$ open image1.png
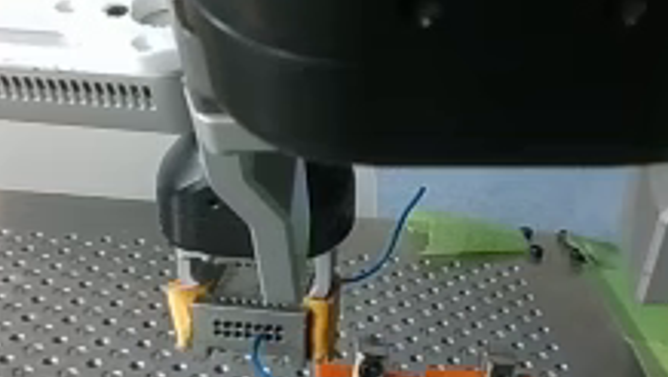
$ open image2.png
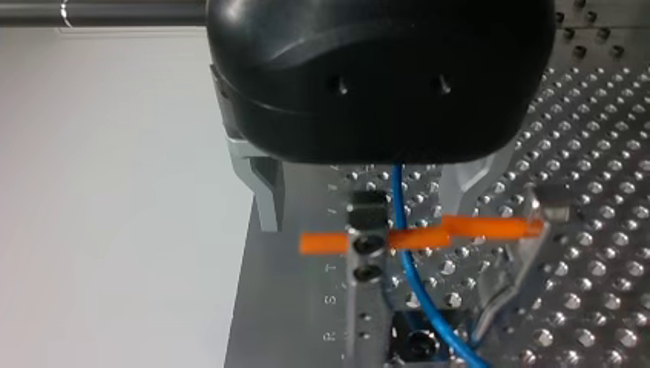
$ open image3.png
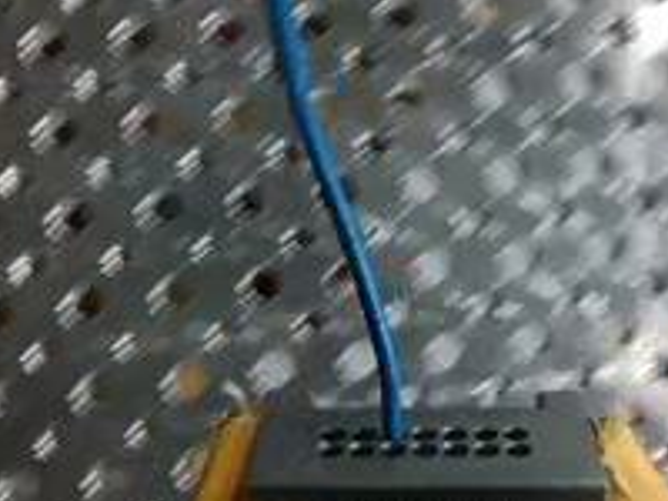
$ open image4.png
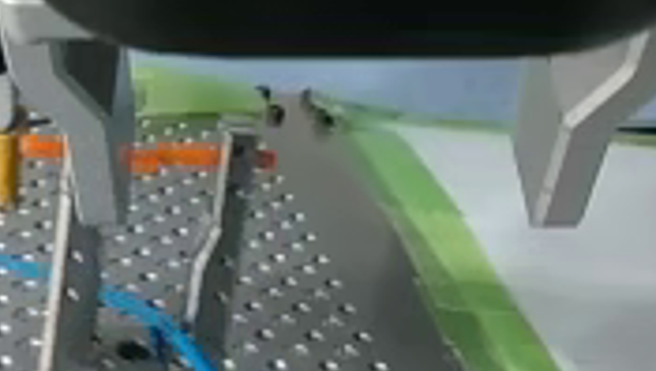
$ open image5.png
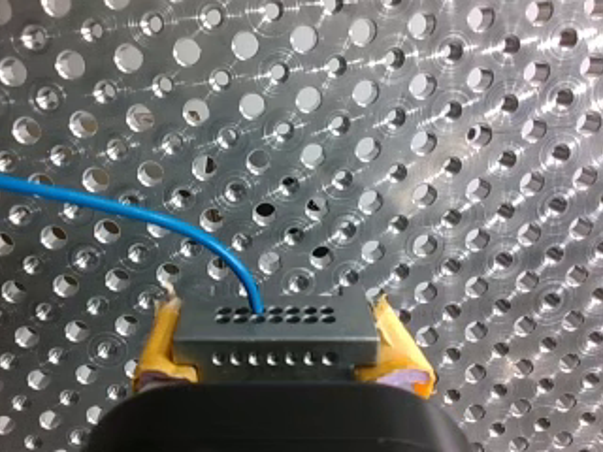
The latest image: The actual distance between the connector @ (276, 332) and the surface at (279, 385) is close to three centimetres.
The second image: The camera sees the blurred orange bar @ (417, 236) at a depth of seven centimetres.
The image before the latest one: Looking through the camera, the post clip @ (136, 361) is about nineteen centimetres away.
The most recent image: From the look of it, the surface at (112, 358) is twenty-three centimetres from the camera.
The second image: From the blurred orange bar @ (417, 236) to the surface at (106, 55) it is forty-five centimetres.
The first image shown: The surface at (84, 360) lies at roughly forty-six centimetres from the camera.
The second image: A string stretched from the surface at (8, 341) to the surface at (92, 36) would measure thirty-four centimetres.
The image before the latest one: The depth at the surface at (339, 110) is sixty-eight centimetres.
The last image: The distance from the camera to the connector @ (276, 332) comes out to twelve centimetres.
